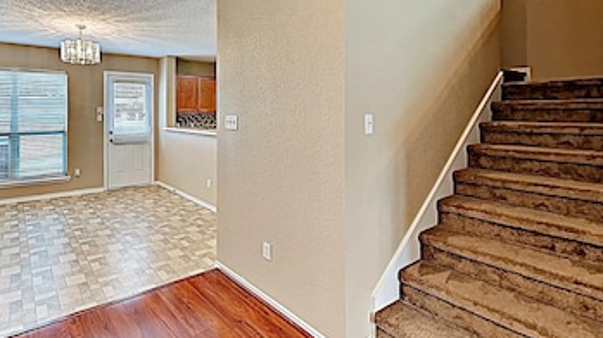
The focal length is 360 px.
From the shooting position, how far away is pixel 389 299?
235 cm

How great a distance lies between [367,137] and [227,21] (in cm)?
140

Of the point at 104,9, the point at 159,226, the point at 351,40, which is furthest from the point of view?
the point at 159,226

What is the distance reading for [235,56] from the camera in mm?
2509

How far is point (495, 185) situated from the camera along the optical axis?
2.72 m

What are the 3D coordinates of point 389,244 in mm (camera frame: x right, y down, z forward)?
(438, 395, 2326)

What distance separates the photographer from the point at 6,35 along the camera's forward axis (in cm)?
333

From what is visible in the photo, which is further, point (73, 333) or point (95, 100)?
point (95, 100)

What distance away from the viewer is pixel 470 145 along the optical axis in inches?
118

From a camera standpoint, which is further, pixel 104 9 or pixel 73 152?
pixel 73 152

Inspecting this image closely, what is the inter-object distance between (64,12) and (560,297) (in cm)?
393

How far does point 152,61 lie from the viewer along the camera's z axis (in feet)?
17.4

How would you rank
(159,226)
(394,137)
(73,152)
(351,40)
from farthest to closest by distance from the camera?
(73,152), (159,226), (394,137), (351,40)

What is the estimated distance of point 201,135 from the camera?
4641 millimetres

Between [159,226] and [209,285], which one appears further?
[159,226]

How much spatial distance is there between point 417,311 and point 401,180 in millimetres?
705

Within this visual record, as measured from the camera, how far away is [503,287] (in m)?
2.30

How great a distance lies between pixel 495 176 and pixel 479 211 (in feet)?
1.07

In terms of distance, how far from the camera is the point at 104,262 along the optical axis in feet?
9.12

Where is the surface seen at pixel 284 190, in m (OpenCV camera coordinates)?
(-0.15, 0.11, 2.29)

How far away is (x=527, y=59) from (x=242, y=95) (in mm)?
2909

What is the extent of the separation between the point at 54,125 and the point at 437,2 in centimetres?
487

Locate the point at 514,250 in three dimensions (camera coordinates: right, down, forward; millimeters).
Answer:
(1061, 396, 2384)
